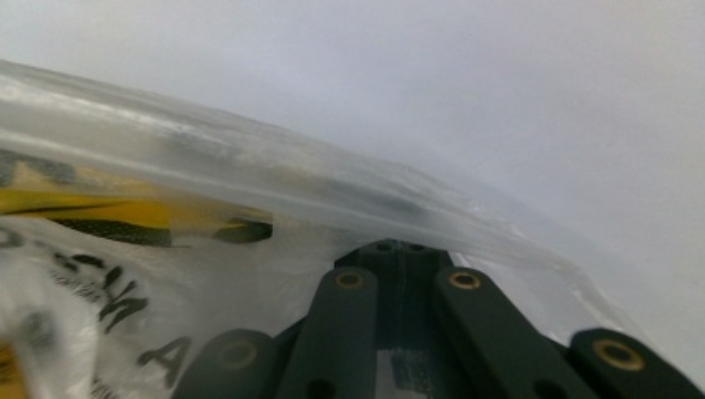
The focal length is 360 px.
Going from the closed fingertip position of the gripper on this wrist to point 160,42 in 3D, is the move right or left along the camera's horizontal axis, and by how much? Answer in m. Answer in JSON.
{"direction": "left", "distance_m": 0.088}

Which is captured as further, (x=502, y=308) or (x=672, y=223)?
(x=672, y=223)

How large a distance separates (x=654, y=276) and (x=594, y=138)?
0.047m

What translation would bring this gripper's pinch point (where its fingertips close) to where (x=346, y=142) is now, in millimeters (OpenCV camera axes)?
(-11, -27, 16)

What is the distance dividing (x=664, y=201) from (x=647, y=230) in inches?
0.44

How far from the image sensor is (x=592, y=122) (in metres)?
0.125

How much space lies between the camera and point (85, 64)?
145 mm

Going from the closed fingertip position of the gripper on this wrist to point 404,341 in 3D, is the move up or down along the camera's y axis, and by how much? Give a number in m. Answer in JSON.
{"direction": "down", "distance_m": 0.026}

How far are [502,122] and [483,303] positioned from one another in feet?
0.273

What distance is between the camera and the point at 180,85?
0.452 ft

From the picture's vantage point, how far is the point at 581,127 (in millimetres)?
125

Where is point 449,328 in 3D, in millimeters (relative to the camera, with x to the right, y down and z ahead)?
(17, 23, 64)

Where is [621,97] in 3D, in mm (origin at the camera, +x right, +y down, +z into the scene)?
(96, -36, 128)

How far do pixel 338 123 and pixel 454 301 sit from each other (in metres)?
0.083

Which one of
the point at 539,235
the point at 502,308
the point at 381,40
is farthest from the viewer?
the point at 381,40

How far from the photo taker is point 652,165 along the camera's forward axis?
0.118 metres

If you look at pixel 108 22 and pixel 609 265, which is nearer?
pixel 609 265

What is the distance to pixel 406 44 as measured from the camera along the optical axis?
0.141 metres

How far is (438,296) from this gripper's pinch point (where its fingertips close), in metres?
0.045

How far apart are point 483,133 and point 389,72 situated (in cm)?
4.2

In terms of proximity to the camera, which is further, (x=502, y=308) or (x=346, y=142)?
(x=346, y=142)

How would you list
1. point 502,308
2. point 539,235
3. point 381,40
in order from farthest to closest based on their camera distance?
point 381,40 > point 539,235 > point 502,308

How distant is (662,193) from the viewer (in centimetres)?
11.5

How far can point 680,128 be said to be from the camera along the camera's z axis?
0.401 ft

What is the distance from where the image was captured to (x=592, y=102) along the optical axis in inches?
5.04

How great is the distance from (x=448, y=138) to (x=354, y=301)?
0.080 meters

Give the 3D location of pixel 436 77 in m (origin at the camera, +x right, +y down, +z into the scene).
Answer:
(0.032, -0.046, 0.135)
